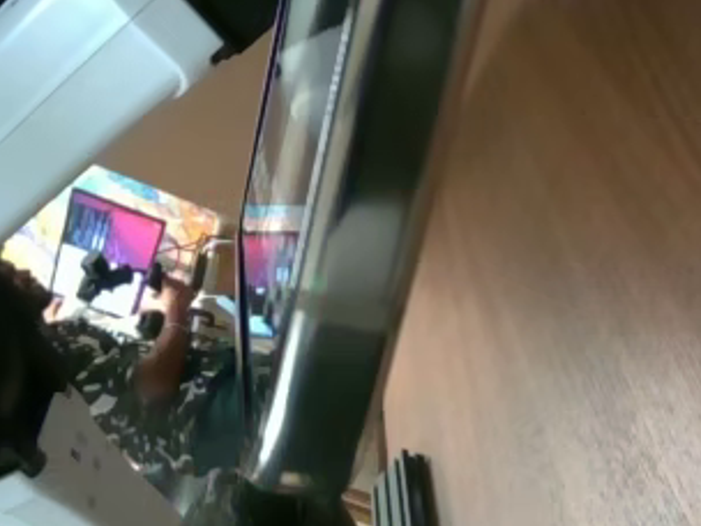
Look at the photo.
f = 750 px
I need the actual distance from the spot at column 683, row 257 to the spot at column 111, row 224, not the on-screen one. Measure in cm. Approximately 199.3 centimeters.
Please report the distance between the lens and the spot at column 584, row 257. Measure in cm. The spot at column 584, row 257 sits about 51.7 centimeters away.
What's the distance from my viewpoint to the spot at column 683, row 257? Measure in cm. Roughly 43.1 centimeters.
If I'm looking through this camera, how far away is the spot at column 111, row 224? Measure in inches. Close to 86.7 inches.
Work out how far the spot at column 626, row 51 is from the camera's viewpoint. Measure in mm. It's 551 millimeters away.
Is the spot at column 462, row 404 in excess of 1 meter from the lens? no
